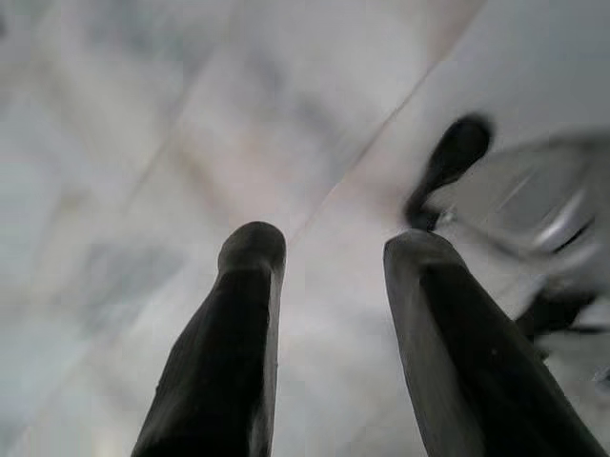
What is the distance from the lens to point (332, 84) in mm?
545

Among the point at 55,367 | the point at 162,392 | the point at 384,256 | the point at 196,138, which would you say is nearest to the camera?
the point at 162,392

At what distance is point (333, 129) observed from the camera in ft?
1.84

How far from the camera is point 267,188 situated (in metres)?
0.60

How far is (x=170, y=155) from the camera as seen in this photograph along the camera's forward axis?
0.62 metres

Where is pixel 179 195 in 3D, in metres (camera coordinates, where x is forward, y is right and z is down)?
(0.633, -0.213, -0.051)

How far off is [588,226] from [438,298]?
0.22 m

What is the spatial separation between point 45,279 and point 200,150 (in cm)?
45.8

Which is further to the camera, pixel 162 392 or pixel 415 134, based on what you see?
pixel 415 134

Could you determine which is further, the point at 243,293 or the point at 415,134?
the point at 415,134

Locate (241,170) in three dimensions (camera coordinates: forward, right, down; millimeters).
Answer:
(601, -106, -87)

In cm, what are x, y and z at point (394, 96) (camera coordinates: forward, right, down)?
(53.4, 11.7, -18.1)

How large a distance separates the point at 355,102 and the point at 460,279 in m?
0.51

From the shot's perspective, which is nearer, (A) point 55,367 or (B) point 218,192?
(B) point 218,192

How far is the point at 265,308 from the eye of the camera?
0.07 m

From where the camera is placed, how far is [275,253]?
0.09 meters

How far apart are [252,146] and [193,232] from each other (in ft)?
0.59

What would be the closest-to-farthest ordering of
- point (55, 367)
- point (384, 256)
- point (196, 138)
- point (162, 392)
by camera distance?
point (162, 392)
point (384, 256)
point (196, 138)
point (55, 367)

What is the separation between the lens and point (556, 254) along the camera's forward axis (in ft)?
0.87

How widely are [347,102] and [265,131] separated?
0.13 meters

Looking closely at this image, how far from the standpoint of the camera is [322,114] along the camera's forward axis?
558mm

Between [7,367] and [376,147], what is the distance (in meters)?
0.91

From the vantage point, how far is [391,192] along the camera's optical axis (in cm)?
56.4
